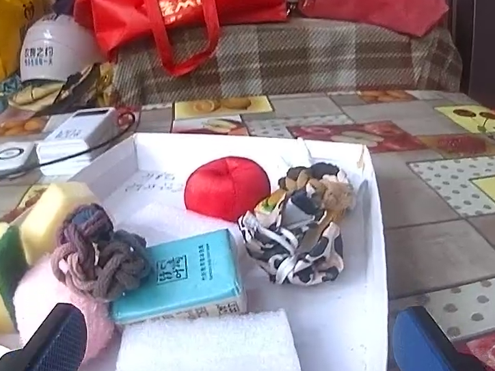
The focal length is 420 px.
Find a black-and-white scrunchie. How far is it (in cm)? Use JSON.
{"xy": [292, 243], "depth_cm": 25.6}
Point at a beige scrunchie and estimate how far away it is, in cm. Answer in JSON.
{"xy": [317, 182], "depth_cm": 29.6}
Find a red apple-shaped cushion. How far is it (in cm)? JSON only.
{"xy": [228, 186], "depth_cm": 30.8}
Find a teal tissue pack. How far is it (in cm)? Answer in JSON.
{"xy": [180, 277], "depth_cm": 22.3}
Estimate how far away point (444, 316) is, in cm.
23.6
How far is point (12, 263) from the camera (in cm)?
22.4
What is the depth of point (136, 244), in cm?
23.5
